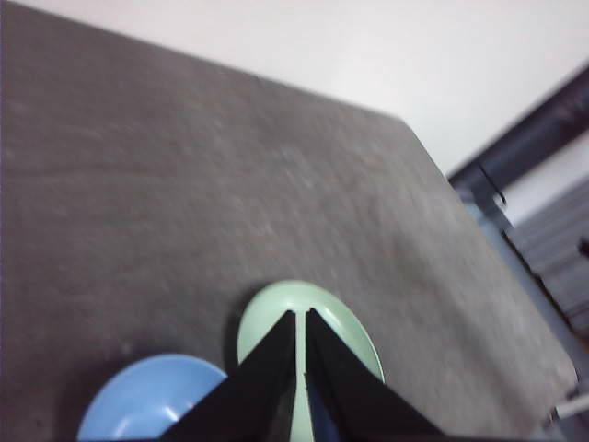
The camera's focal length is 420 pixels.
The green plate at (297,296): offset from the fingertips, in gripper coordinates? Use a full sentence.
The TCP reaches the green plate at (297,296) after a tool-frame translation of 0.6 centimeters left, 20.1 centimeters down and 35.1 centimeters forward.

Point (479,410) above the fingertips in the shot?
No.

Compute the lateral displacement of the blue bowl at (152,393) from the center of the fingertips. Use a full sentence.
The sideways correction needed to align the end effector with the blue bowl is 12.5 centimeters left.

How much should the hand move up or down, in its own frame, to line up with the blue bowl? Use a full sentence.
In the gripper's frame, the blue bowl sits relative to its pointing line, up or down, at 18.6 centimeters down.

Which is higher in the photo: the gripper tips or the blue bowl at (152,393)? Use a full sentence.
The gripper tips are higher in the photo.

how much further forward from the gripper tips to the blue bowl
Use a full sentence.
Only counting the approach direction, the blue bowl is forward of the fingertip plane by 17.3 centimeters.

